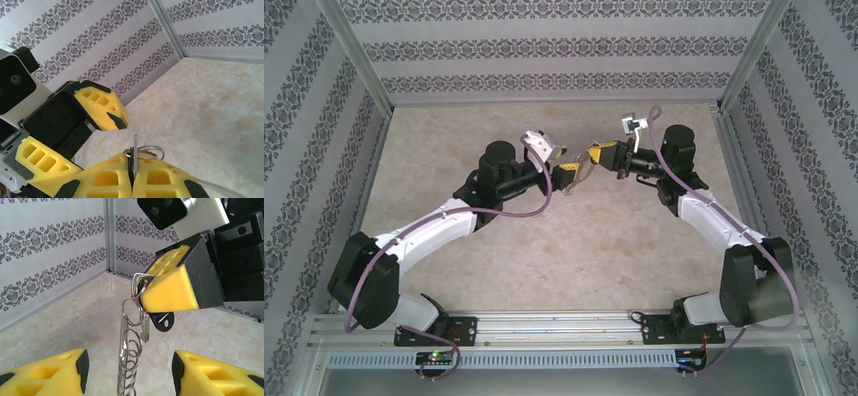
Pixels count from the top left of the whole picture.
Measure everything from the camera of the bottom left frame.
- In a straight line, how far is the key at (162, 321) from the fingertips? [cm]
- 4.8 centimetres
